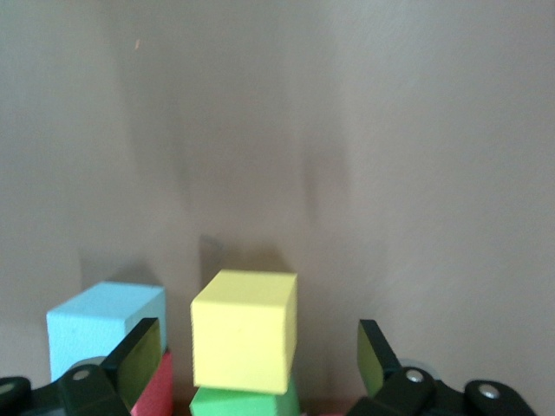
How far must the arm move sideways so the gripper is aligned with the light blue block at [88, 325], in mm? It comes to 122 millimetres left.
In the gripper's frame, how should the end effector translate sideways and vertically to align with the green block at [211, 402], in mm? Move 33 millimetres left and 61 millimetres down.
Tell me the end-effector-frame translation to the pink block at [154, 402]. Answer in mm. Move 90 millimetres left, 99 millimetres down and 93 millimetres forward.
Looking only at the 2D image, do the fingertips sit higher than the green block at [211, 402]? Yes.
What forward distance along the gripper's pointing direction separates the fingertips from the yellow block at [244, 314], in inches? 1.3 inches more.
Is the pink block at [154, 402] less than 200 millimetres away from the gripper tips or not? Yes
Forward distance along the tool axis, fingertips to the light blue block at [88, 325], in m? 0.062 metres.
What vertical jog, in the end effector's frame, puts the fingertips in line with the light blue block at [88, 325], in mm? It's 21 millimetres down.
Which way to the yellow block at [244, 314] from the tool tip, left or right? The yellow block at [244, 314]? left.
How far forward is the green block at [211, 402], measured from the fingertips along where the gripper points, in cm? That'd be 3.9 centimetres.
